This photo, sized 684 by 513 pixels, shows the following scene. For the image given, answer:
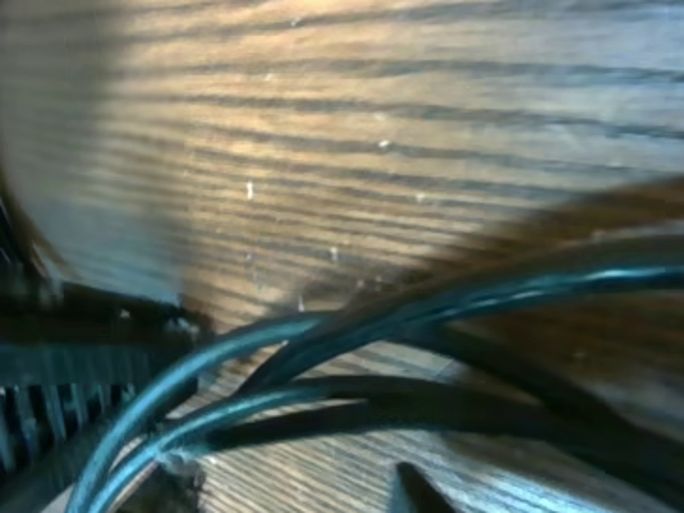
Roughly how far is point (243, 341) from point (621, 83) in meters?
0.07

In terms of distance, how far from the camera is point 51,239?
0.529ft

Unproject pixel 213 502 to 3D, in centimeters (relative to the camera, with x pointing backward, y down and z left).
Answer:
(-15.7, 6.5, 3.4)

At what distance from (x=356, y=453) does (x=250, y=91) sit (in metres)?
0.07

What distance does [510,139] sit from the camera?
80 mm

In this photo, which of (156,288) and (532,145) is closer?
(532,145)

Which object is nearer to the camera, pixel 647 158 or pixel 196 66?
pixel 647 158

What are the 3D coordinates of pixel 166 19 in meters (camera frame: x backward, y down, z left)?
(-0.108, -0.043, 0.032)

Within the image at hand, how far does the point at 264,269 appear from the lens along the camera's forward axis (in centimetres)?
11.5

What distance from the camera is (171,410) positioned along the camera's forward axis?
12.5cm

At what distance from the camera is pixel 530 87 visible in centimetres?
7.7

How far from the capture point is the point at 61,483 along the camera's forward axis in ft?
0.38

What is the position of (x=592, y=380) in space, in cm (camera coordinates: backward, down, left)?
(-8.4, 1.7, -3.4)

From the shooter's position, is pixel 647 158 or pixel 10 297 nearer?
pixel 647 158

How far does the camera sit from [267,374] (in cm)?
10.6

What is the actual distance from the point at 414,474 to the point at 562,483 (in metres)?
0.02

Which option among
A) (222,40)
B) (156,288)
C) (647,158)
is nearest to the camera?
(647,158)

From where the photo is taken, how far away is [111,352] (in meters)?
0.11

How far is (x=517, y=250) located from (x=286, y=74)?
0.04 meters

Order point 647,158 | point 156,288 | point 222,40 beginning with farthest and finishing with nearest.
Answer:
point 156,288
point 222,40
point 647,158

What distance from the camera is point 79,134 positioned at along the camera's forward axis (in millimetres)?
137

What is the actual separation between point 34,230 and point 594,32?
0.15 meters

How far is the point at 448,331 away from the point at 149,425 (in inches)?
2.65
